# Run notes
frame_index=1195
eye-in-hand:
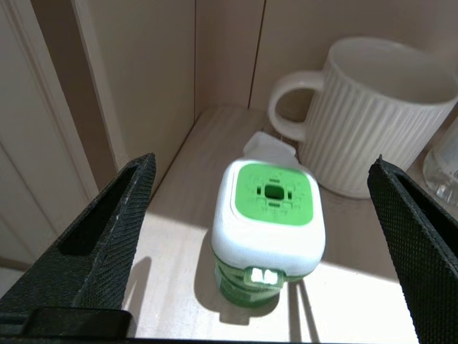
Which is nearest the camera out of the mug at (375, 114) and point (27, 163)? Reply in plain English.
It looks like the mug at (375, 114) is nearer.
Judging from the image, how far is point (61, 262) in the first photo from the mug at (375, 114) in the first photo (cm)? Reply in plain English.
I get 18.4 cm.
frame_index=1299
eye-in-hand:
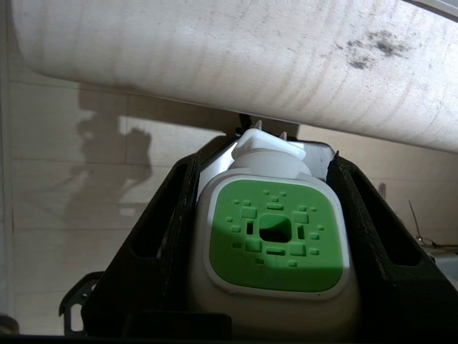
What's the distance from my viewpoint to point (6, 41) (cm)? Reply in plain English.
The depth is 81.4 cm.
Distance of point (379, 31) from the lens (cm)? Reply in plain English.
I'd say 21.4 cm.
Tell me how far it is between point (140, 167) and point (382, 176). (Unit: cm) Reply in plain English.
About 85.5 cm apart.
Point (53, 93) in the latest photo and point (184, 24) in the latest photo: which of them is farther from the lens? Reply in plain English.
My answer is point (53, 93) in the latest photo.
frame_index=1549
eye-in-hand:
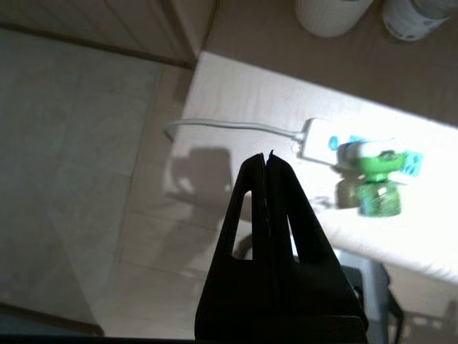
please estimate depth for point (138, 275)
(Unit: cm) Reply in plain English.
About 121.2 cm from the camera.
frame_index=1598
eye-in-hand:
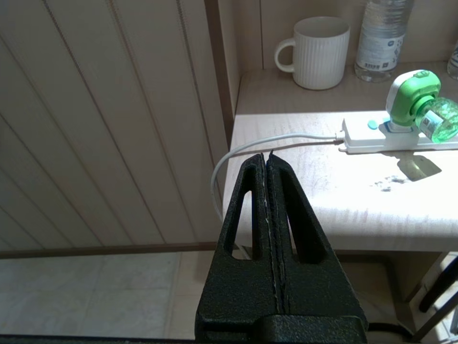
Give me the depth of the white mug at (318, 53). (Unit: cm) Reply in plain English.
50.0 cm from the camera.
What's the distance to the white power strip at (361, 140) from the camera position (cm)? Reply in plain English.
Approximately 41.3 cm.
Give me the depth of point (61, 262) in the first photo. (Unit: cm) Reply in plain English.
Its depth is about 7.3 cm.
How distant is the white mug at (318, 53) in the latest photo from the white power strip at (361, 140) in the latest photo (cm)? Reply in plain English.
Roughly 17.8 cm.
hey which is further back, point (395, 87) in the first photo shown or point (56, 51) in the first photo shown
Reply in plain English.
Farther: point (395, 87) in the first photo shown
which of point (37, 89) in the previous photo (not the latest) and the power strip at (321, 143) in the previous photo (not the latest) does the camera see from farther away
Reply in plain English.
Point (37, 89) in the previous photo (not the latest), it's more distant.
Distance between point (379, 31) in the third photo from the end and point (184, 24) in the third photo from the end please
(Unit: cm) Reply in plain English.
roughly 13.5 cm
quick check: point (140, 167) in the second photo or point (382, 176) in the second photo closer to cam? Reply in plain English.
Point (140, 167) in the second photo.
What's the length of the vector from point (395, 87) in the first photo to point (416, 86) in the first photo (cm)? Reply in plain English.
About 1.5 cm, straight-line.
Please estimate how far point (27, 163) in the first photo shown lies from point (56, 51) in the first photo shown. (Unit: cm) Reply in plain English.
Looks like 54.9 cm.
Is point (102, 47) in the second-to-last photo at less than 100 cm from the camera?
No
